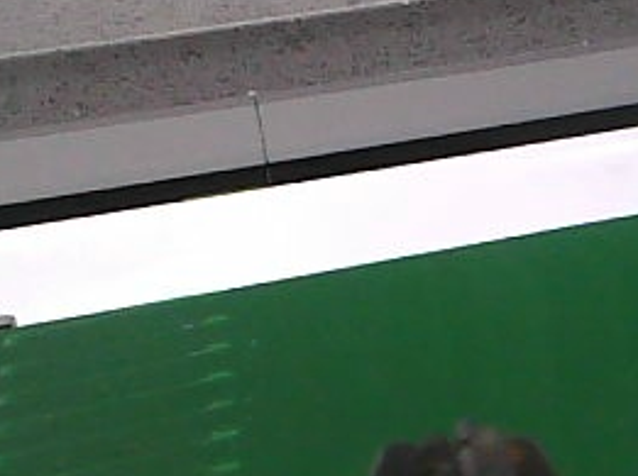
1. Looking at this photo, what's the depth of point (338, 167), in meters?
0.642m.
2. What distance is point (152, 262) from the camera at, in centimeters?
59.4cm.
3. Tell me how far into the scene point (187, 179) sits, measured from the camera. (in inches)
25.1in.
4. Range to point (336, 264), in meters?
0.573m.
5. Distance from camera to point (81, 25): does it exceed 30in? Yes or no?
No.
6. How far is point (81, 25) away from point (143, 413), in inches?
9.7in.
